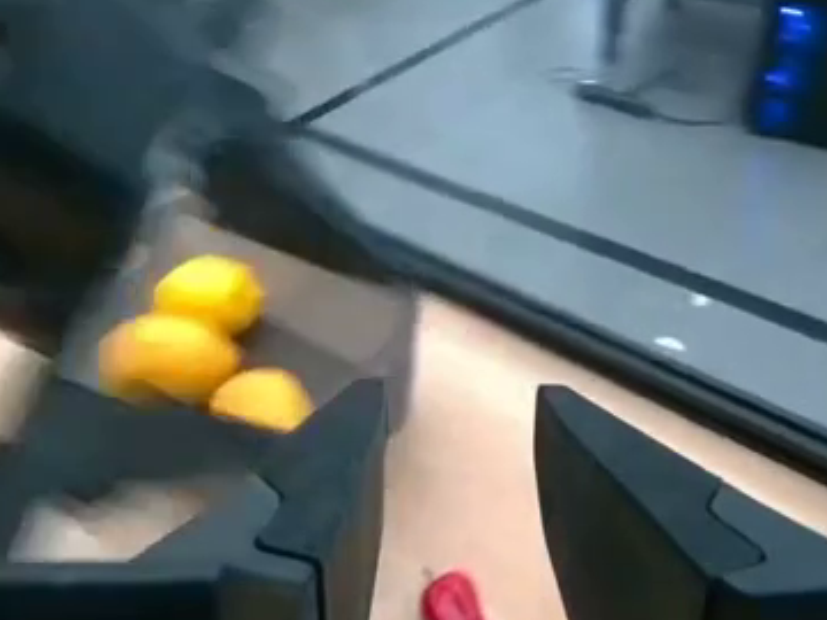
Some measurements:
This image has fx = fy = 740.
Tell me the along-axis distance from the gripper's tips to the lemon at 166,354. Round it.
27 cm

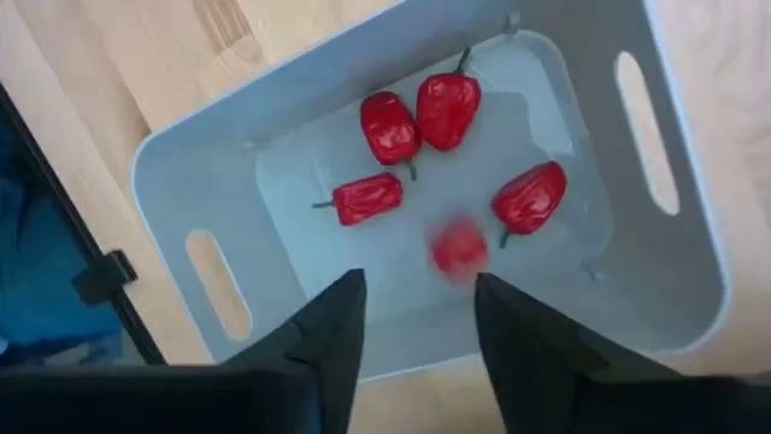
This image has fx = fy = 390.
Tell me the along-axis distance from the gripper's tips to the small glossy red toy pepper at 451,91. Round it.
10 cm

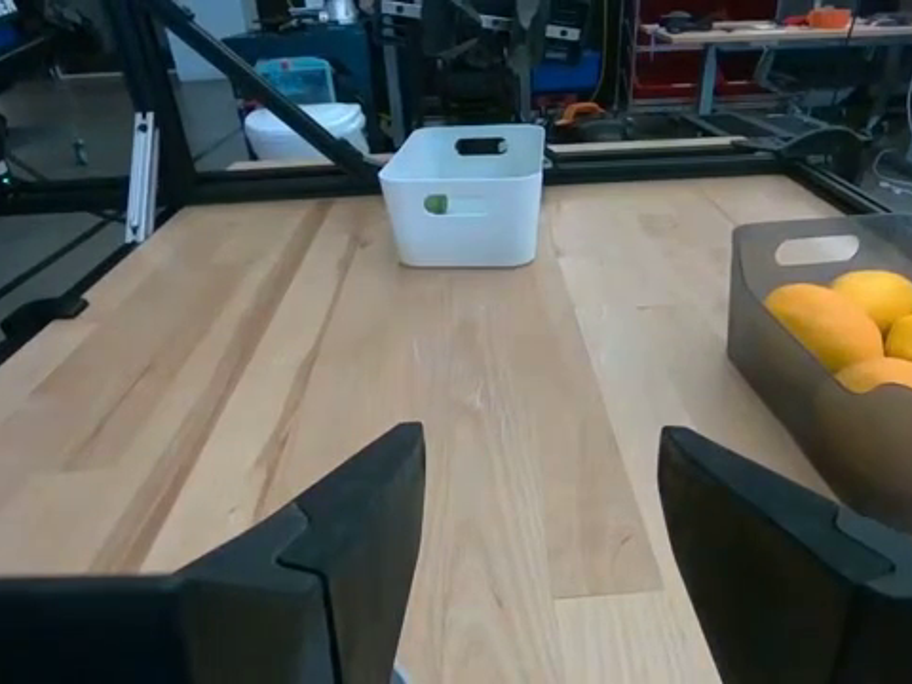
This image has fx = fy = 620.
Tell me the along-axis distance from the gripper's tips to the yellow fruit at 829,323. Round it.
23 cm

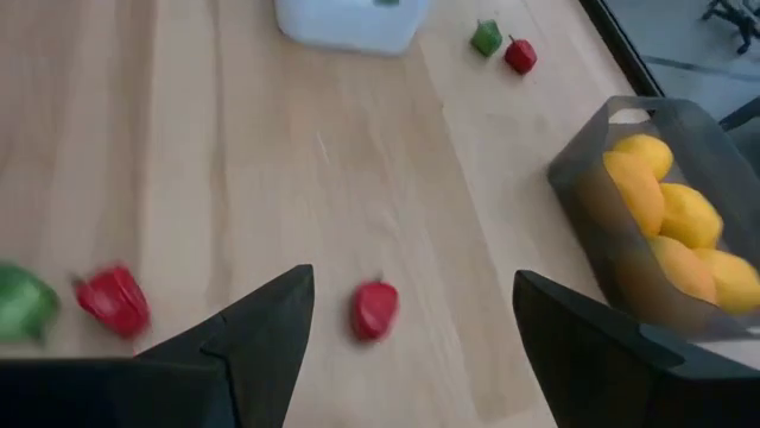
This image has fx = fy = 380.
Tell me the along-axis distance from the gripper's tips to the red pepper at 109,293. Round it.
7 cm

